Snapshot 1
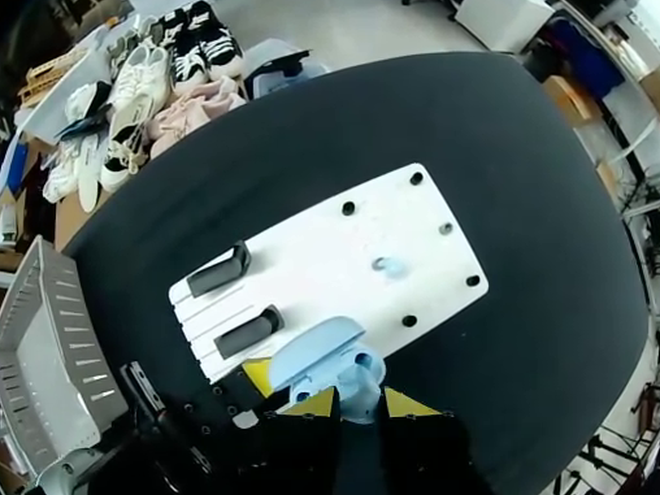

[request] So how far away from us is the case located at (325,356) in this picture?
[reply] 11.0cm.
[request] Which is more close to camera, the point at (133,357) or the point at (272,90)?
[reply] The point at (133,357).
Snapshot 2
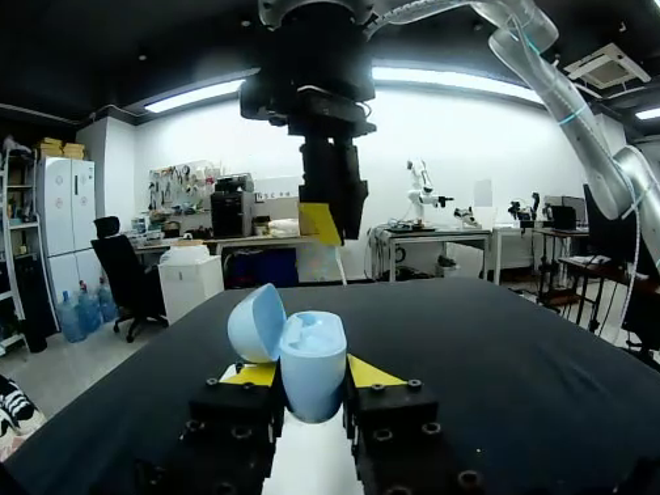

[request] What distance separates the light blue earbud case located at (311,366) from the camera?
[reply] 8.1cm.
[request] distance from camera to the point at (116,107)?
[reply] 247.4cm.
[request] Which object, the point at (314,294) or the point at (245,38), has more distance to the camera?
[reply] The point at (245,38).
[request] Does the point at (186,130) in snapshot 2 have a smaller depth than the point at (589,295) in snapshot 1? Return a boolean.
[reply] False
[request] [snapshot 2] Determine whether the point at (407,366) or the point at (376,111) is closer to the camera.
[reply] The point at (407,366).
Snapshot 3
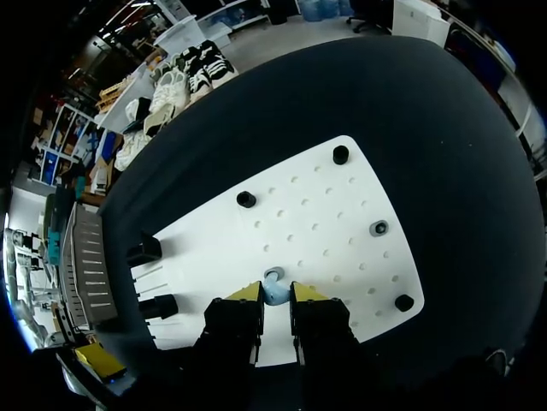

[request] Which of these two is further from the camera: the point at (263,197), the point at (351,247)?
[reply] The point at (263,197).
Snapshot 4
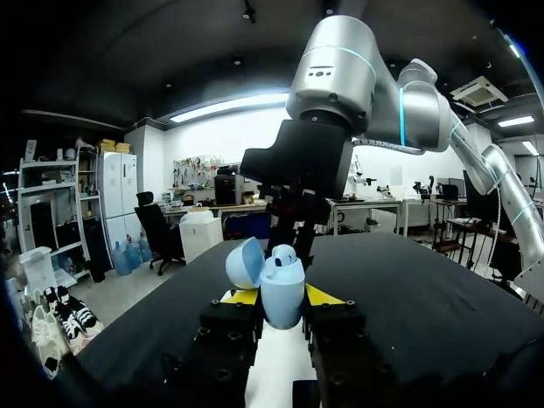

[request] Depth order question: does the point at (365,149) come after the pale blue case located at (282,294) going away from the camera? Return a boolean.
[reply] True
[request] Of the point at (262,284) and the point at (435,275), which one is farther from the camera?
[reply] The point at (435,275).
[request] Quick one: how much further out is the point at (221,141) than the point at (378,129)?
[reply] 303.5cm.
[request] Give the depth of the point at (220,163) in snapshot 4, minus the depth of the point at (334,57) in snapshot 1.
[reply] 192.3cm.
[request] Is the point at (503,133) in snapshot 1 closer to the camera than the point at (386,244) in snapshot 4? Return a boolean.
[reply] True
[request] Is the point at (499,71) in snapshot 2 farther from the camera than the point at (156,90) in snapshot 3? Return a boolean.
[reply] True
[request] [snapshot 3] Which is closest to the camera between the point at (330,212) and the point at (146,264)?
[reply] The point at (330,212).
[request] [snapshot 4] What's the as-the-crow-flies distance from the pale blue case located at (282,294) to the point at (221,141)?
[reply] 349.2cm.
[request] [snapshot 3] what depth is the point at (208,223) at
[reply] 15.2cm.
